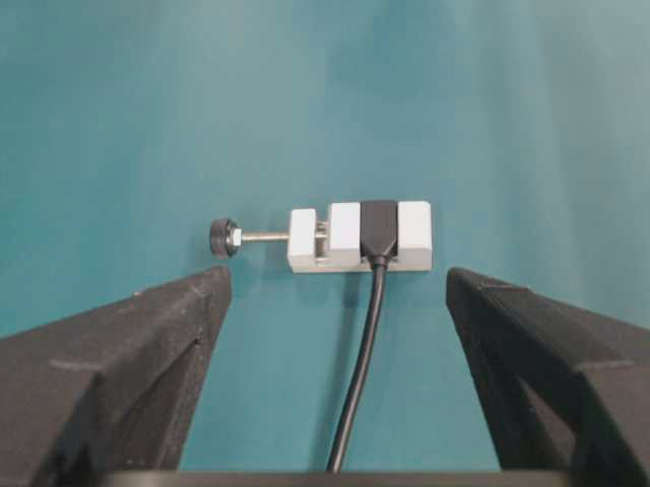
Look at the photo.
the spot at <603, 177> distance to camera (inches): 12.8
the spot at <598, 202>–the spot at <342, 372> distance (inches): 6.0
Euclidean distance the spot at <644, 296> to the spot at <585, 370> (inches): 9.4
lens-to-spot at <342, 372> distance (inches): 11.4
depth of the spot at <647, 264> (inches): 11.8
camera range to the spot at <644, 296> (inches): 11.5
